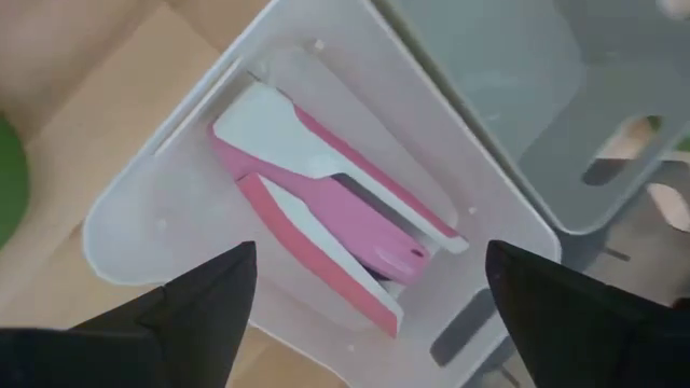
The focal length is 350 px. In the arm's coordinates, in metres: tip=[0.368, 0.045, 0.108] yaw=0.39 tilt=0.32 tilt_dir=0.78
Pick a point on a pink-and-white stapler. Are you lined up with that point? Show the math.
Pink-and-white stapler: pixel (335, 216)
Going straight down, the gripper lands at: (317, 196)
Offset right in the picture ~ 0.010 m
Offset up in the picture ~ -0.012 m
Picture right, in the arm's axes = (cos(yaw), sin(yaw)) = (cos(0.39), sin(0.39)) = (0.925, 0.380)
Picture up, in the arm's axes = (-sin(yaw), cos(yaw)) = (-0.380, 0.925)
Move = offset right * picture right + offset up * picture up = 0.010 * (0.925, 0.380) + (-0.012) * (-0.380, 0.925) = (0.014, -0.007) m
Target = tip + move = (0.368, 0.045) + (0.014, -0.007) = (0.382, 0.038) m
Length of the move = sqrt(0.014**2 + (-0.007)**2) = 0.016 m
Lined up (within 0.02 m)? 0.016 < 0.02, so yes
